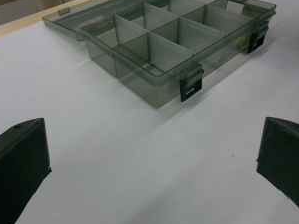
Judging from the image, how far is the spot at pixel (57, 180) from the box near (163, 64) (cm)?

15.6 centimetres

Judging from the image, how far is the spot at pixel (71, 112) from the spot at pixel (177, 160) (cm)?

11.4 centimetres

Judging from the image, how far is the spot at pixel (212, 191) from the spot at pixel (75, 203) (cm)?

10.0 centimetres

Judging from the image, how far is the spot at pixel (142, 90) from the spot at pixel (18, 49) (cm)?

20.8 centimetres

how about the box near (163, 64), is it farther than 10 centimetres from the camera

Yep

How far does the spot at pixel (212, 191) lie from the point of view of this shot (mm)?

161 millimetres

